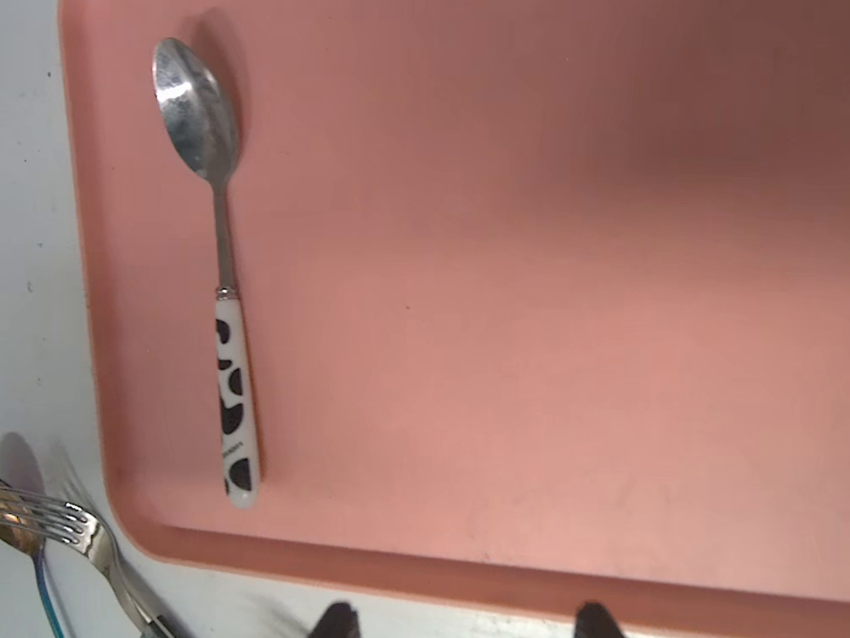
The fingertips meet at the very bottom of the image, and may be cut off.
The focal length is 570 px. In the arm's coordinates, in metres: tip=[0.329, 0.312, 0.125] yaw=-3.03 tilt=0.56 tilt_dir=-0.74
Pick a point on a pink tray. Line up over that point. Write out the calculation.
Pink tray: at (729, 179)
Spot straight below the gripper: (589, 449)
Error right in the picture ≈ 0.042 m
Error up in the picture ≈ 0.084 m
Picture right, in the arm's axes = (cos(yaw), sin(yaw)) = (cos(-3.03), sin(-3.03)) = (-0.994, -0.111)
Picture up, in the arm's axes = (-sin(yaw), cos(yaw)) = (0.111, -0.994)
Move = error right × picture right + error up × picture up = 0.042 × (-0.994, -0.111) + 0.084 × (0.111, -0.994) = (-0.032, -0.088) m
New position = tip + move = (0.329, 0.312) + (-0.032, -0.088) = (0.297, 0.224) m
Length of the move = √((-0.032)² + (-0.088)²) = 0.094 m
Already lined up (within 0.02 m)? 0.094 ≥ 0.02, so no
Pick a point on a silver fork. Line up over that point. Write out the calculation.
Silver fork: at (49, 516)
Spot straight below the gripper: (589, 449)
Error right in the picture ≈ -0.281 m
Error up in the picture ≈ -0.065 m
Picture right, in the arm's axes = (cos(yaw), sin(yaw)) = (cos(-3.03), sin(-3.03)) = (-0.994, -0.111)
Picture up, in the arm's axes = (-sin(yaw), cos(yaw)) = (0.111, -0.994)
Move = error right × picture right + error up × picture up = -0.281 × (-0.994, -0.111) + (-0.065) × (0.111, -0.994) = (0.272, 0.096) m
New position = tip + move = (0.329, 0.312) + (0.272, 0.096) = (0.601, 0.408) m
Length of the move = √(0.272² + 0.096²) = 0.288 m
Already lined up (within 0.02 m)? 0.288 ≥ 0.02, so no
